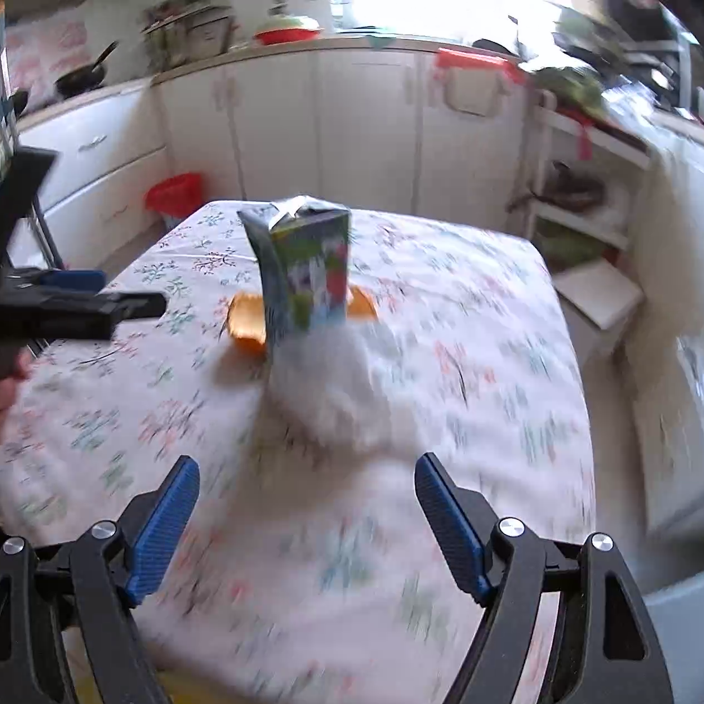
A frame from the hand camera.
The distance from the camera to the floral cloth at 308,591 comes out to 0.15m.
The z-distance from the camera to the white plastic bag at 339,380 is 0.18m.
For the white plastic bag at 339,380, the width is 0.10m.
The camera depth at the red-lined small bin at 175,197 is 1.21m.
